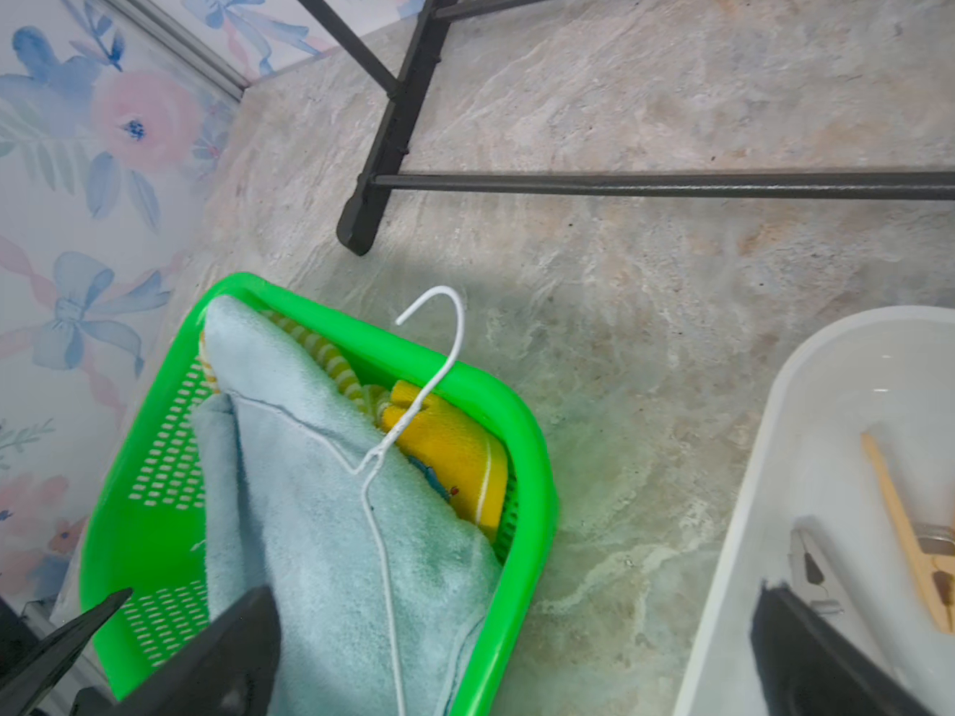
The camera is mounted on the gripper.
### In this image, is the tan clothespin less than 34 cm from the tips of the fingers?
yep

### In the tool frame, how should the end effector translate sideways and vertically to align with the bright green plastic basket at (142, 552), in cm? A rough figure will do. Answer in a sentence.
It's 32 cm to the left and 23 cm down in the gripper's frame.

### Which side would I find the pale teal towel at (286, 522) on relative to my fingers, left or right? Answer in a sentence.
For the pale teal towel, it's left.

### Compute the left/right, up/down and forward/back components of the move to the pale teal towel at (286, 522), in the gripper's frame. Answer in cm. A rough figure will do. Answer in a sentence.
The TCP reaches the pale teal towel at (286, 522) after a tool-frame translation of 15 cm to the left, 14 cm down and 15 cm forward.

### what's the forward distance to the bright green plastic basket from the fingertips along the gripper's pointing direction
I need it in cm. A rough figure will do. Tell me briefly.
22 cm ahead.

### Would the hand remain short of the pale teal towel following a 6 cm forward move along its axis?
yep

